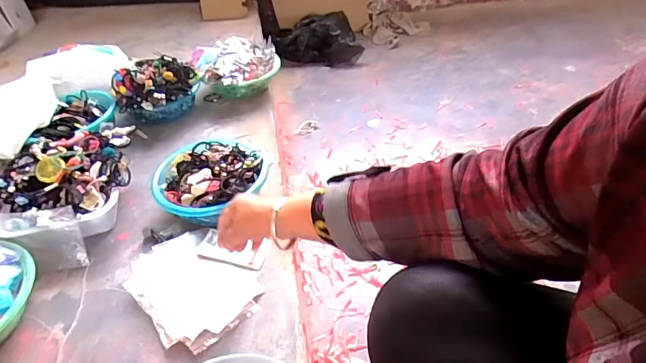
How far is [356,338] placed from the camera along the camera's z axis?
81.5 cm

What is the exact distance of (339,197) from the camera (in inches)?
17.57

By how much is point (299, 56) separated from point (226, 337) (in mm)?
1388

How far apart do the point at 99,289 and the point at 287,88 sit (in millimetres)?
1168

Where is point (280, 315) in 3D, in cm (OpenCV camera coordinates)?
(-6.9, 21.9, 66.6)

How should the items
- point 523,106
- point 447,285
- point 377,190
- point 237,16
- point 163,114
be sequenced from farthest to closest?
point 237,16 > point 523,106 > point 163,114 > point 377,190 > point 447,285

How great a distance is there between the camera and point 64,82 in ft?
3.602

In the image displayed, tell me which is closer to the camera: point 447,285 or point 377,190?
point 447,285

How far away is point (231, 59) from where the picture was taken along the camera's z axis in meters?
1.158

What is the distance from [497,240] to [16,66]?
5.664 feet

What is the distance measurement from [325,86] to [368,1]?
2.396 ft

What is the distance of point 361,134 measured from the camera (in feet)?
4.519

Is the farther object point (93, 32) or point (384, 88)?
point (93, 32)

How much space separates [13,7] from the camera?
5.596 ft

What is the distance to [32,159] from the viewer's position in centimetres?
78.5

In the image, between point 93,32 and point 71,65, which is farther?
point 93,32

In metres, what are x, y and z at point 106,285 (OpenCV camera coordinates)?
(-0.380, 0.183, 0.714)

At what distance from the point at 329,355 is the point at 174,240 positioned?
0.369 metres

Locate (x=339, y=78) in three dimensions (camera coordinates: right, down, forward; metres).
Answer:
(0.067, -0.424, 1.674)

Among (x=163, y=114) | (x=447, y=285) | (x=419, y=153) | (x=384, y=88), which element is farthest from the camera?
(x=384, y=88)

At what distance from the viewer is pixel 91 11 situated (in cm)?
182.6

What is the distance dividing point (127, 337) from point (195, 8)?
1.600 meters

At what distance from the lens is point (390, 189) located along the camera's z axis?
0.411m
